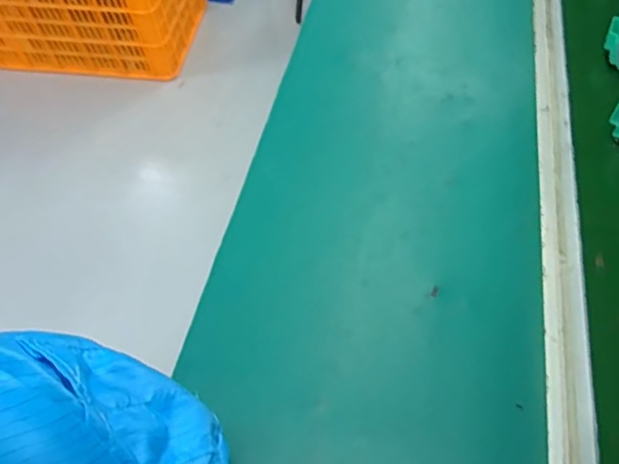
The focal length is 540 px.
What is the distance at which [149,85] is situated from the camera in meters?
1.739

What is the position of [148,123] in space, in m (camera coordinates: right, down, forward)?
(-0.486, -0.332, 1.695)

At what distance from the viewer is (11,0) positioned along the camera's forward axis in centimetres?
161.6

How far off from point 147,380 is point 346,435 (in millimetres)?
174

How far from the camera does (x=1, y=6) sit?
1.636 meters

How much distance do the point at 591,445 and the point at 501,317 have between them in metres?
0.117

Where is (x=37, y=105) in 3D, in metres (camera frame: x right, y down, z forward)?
(-0.839, -0.394, 1.754)

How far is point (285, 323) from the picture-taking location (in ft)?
1.526

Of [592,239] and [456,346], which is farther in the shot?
[592,239]

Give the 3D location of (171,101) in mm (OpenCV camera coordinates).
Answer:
(-422, -404, 1712)

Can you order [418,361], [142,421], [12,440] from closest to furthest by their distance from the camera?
[12,440]
[142,421]
[418,361]

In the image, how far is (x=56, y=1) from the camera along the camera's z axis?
157.8 cm

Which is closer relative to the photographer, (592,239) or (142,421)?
(142,421)

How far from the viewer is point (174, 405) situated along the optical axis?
31.1cm

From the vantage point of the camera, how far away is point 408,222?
0.509 metres

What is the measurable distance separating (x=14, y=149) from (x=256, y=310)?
153.6 cm

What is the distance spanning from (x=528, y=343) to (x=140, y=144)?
1.464m

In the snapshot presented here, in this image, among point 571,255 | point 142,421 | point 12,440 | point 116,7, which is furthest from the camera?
point 116,7

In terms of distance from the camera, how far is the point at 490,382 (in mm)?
425

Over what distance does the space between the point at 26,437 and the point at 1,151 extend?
5.802ft

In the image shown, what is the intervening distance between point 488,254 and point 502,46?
307 millimetres

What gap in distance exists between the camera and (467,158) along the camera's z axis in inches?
21.56

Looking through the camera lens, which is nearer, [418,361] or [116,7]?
[418,361]
